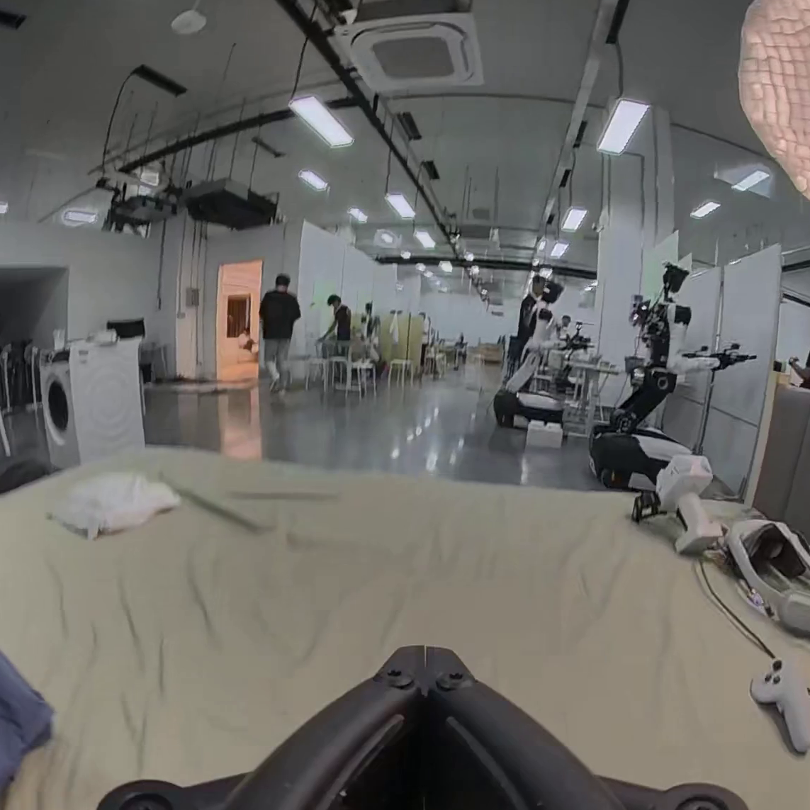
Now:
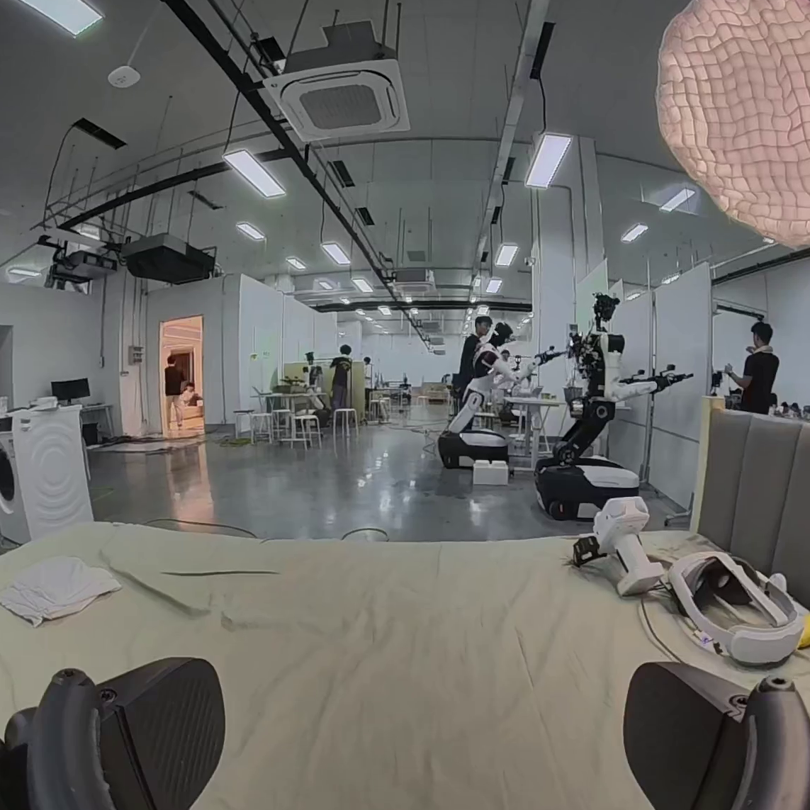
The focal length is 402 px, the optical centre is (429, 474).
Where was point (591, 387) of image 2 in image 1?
[653, 358]
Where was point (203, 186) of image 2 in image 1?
[267, 132]
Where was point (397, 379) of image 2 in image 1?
[454, 337]
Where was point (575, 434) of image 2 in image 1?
[633, 404]
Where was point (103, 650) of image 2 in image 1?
[161, 564]
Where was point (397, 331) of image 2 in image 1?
[457, 288]
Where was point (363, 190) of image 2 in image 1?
[431, 144]
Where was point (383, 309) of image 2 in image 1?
[444, 265]
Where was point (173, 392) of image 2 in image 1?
[228, 335]
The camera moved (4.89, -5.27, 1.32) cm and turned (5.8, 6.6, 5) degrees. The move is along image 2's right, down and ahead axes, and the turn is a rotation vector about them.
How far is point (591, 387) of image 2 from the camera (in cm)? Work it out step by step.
In image 1: (653, 358)
Lens distortion: too large to triangulate
Depth by eye ≈ 257.6 cm
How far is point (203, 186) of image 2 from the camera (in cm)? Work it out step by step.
In image 1: (267, 132)
Lens distortion: too large to triangulate
Depth by eye ≈ 489.5 cm
